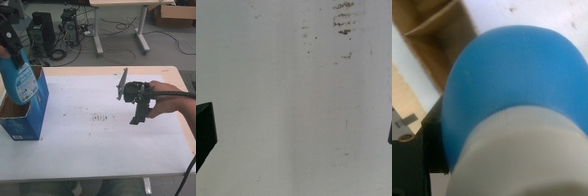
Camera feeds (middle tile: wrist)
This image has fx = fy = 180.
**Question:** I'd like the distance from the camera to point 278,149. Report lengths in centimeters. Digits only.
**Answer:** 26.0

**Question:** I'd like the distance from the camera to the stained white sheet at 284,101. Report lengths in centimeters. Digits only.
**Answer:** 25.0

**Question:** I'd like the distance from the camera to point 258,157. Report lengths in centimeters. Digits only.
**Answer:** 25.9

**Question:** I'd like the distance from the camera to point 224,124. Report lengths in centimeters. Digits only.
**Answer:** 24.7

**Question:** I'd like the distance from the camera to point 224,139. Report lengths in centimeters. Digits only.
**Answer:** 25.0

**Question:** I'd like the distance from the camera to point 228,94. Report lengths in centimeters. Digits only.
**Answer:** 24.1

